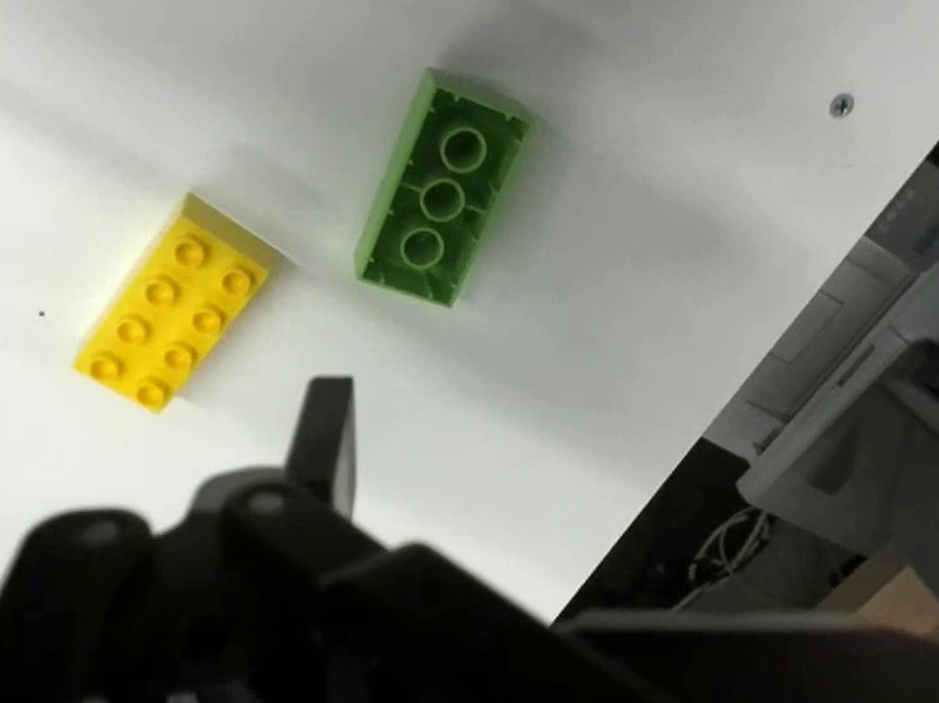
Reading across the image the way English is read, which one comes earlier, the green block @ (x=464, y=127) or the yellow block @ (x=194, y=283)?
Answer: The yellow block.
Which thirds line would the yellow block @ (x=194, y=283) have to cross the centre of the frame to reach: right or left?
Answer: Right.
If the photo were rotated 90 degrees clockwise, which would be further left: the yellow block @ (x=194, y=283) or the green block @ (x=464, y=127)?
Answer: The yellow block.
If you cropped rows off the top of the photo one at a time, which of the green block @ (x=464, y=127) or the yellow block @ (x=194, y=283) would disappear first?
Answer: The green block.
